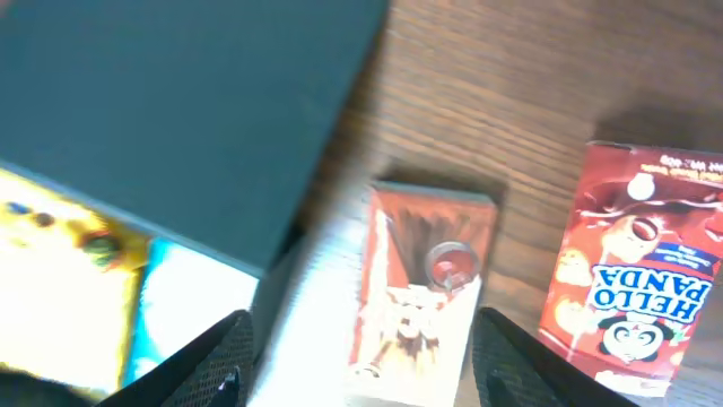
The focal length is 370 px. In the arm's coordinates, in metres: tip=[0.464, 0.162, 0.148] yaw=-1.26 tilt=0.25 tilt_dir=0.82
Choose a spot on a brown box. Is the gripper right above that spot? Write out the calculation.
Brown box: pixel (424, 284)
Where the gripper would land: (386, 211)
Error right in the picture ≈ 0.025 m
Error up in the picture ≈ -0.046 m
Picture right, in the arm's axes = (cos(yaw), sin(yaw)) = (cos(-1.26), sin(-1.26)) = (0.306, -0.952)
Picture up, in the arm's axes = (-sin(yaw), cos(yaw)) = (0.952, 0.306)
Move = error right * picture right + error up * picture up = 0.025 * (0.306, -0.952) + (-0.046) * (0.952, 0.306) = (-0.036, -0.038) m
New position = tip + move = (0.464, 0.162) + (-0.036, -0.038) = (0.428, 0.124) m
Length of the move = sqrt((-0.036)^2 + (-0.038)^2) = 0.052 m
Lined up (within 0.02 m)? 0.052 >= 0.02, so no
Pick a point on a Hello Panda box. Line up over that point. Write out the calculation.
Hello Panda box: pixel (627, 266)
Where the gripper would land: (386, 211)
Error right in the picture ≈ 0.130 m
Error up in the picture ≈ -0.020 m
Picture right, in the arm's axes = (cos(yaw), sin(yaw)) = (cos(-1.26), sin(-1.26)) = (0.306, -0.952)
Picture up, in the arm's axes = (-sin(yaw), cos(yaw)) = (0.952, 0.306)
Move = error right * picture right + error up * picture up = 0.130 * (0.306, -0.952) + (-0.020) * (0.952, 0.306) = (0.021, -0.130) m
New position = tip + move = (0.464, 0.162) + (0.021, -0.130) = (0.485, 0.032) m
Length of the move = sqrt(0.021^2 + (-0.130)^2) = 0.132 m
Lined up already (within 0.02 m)? 0.132 >= 0.02, so no
